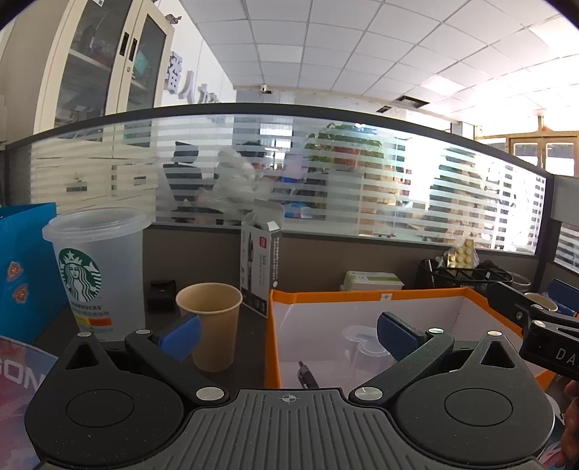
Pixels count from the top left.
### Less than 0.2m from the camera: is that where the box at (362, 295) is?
Nope

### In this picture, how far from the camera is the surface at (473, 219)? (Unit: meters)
Estimated at 0.456m.

